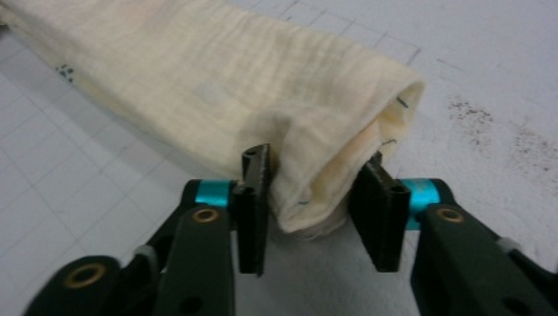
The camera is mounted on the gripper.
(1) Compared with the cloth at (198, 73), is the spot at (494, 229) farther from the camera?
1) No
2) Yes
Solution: 1
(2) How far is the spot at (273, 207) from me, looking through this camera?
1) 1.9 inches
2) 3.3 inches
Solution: 2
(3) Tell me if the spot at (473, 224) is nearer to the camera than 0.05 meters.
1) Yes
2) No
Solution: 2
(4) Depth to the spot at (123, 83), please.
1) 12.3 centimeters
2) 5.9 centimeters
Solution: 1
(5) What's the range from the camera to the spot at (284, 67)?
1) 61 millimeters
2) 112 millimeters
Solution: 2
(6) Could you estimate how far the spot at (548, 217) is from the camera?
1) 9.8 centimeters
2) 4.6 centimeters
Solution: 1
